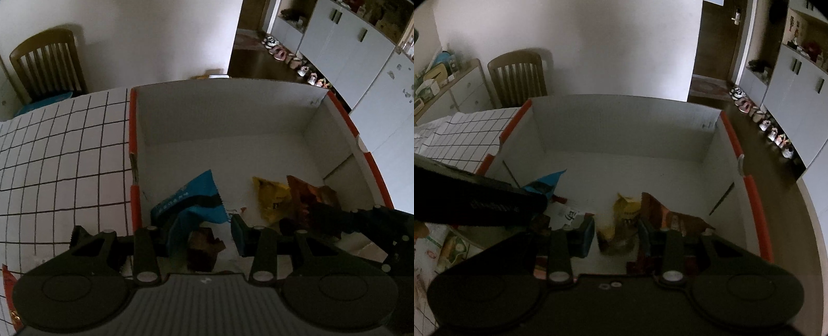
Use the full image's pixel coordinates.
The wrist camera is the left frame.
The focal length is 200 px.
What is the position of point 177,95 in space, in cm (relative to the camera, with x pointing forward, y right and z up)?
(21.2, -3.3, 8.2)

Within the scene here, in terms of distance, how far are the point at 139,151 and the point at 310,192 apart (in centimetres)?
19.6

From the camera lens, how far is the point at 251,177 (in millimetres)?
272

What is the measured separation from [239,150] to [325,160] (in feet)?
0.465

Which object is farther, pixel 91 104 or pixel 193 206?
pixel 91 104

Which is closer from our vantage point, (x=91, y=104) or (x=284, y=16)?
(x=91, y=104)

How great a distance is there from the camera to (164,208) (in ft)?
0.619

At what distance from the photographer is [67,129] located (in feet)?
0.917

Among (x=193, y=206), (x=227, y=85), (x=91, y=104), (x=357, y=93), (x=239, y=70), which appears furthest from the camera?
(x=239, y=70)

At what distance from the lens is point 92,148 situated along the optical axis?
0.268 meters

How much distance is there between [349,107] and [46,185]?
208.0 cm

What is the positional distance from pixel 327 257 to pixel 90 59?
1120 mm

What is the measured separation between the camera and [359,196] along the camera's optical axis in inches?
8.12

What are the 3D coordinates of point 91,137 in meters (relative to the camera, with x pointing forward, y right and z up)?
(0.277, -0.186, 0.050)

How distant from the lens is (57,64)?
0.646 metres

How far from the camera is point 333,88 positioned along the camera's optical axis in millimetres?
1569

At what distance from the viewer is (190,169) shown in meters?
0.266
